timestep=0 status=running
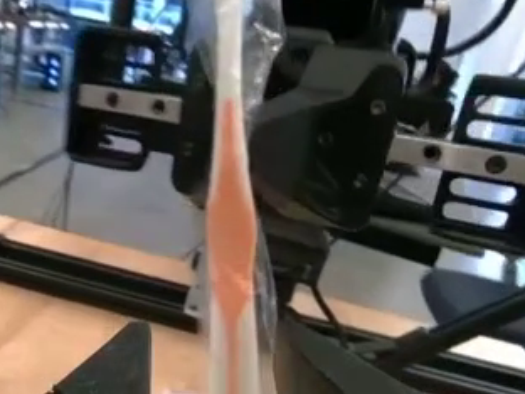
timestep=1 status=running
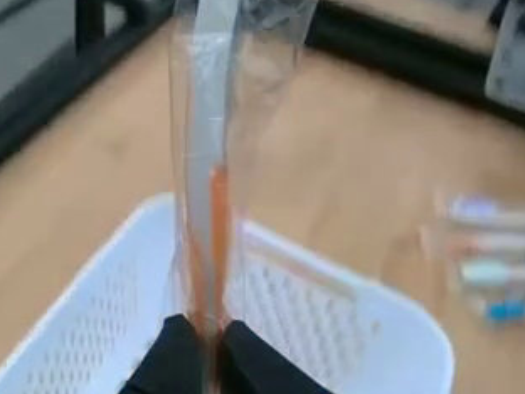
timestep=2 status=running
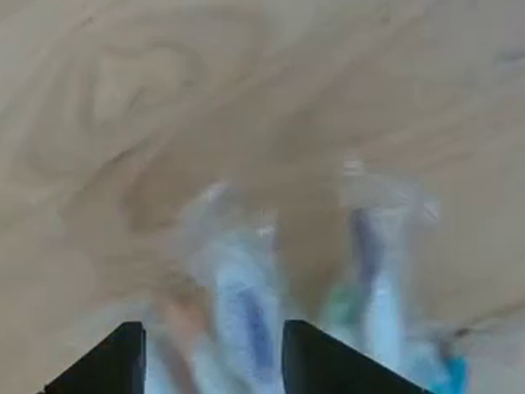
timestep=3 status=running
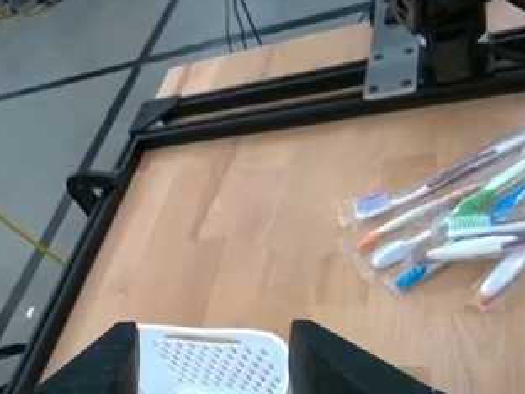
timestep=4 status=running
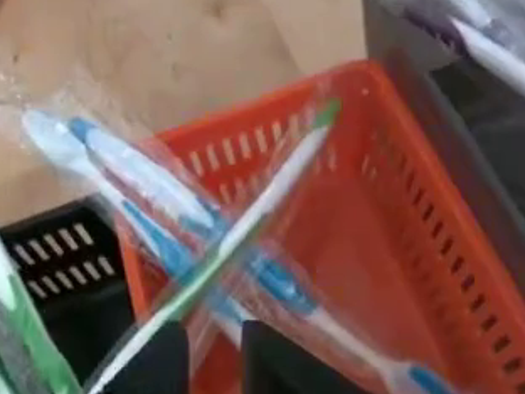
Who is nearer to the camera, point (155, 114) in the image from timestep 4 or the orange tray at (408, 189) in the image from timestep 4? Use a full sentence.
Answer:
Of point (155, 114) in the image from timestep 4 and the orange tray at (408, 189) in the image from timestep 4, nearest the camera position is the orange tray at (408, 189) in the image from timestep 4.
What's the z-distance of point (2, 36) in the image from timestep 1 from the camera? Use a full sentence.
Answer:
Point (2, 36) in the image from timestep 1 sits 187.8 centimeters from the camera.
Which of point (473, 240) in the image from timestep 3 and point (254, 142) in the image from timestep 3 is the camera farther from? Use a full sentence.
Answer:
Of point (473, 240) in the image from timestep 3 and point (254, 142) in the image from timestep 3, the more remote from the camera is point (254, 142) in the image from timestep 3.
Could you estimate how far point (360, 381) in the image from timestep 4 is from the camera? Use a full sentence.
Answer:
Measured from the camera, point (360, 381) in the image from timestep 4 is 20.2 centimeters away.
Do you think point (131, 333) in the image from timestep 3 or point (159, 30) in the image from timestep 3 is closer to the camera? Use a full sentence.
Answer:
Of point (131, 333) in the image from timestep 3 and point (159, 30) in the image from timestep 3, nearest the camera position is point (131, 333) in the image from timestep 3.
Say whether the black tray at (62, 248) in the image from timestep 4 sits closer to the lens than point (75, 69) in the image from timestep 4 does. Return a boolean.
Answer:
True
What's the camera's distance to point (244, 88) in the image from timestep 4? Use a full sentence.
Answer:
Looking through the camera, point (244, 88) in the image from timestep 4 is about 29.7 centimeters away.
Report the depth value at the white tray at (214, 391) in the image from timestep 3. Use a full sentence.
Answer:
The estimated depth of the white tray at (214, 391) in the image from timestep 3 from the camera is 42.4 centimeters.
